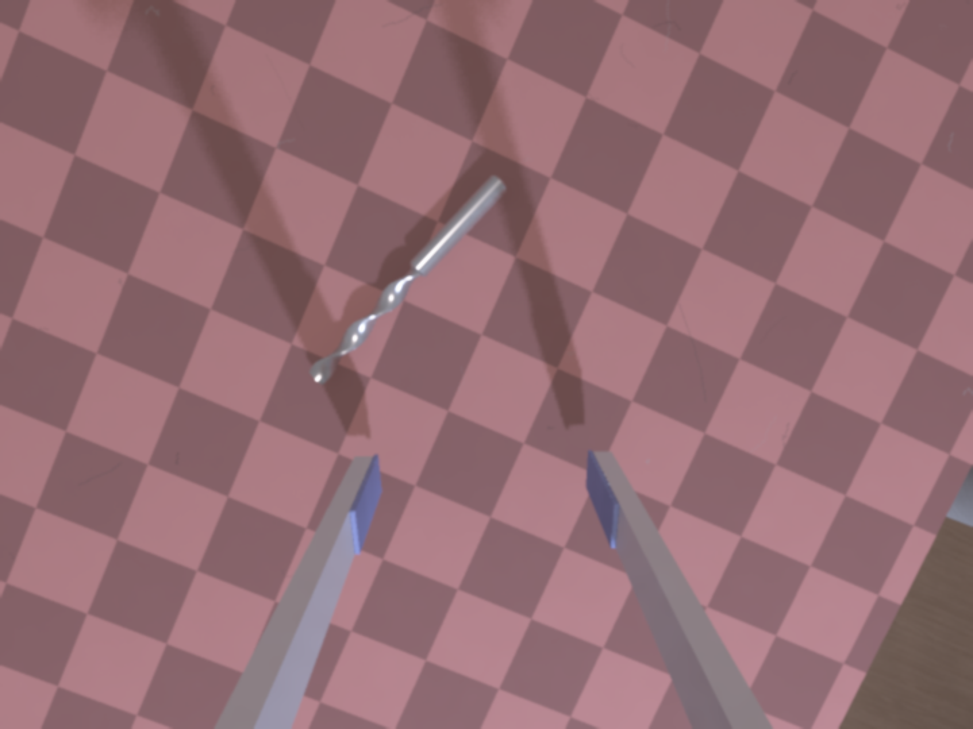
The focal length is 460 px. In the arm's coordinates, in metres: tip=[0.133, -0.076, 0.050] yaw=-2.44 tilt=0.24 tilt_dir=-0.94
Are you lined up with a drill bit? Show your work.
Drill bit: pixel (416, 270)
Spot straight below the gripper: (482, 459)
Gap right in the picture: about -0.020 m
Gap up in the picture: about 0.063 m
Picture right, in the arm's axes = (cos(yaw), sin(yaw)) = (cos(-2.44), sin(-2.44)) = (-0.764, -0.645)
Picture up, in the arm's axes = (-sin(yaw), cos(yaw)) = (0.645, -0.764)
Move = gap right * picture right + gap up * picture up = -0.020 * (-0.764, -0.645) + 0.063 * (0.645, -0.764) = (0.056, -0.035) m
Target = tip + move = (0.133, -0.076) + (0.056, -0.035) = (0.189, -0.111) m
Length of the move = sqrt(0.056^2 + (-0.035)^2) = 0.066 m
Lined up (within 0.02 m)? 0.066 >= 0.02, so no
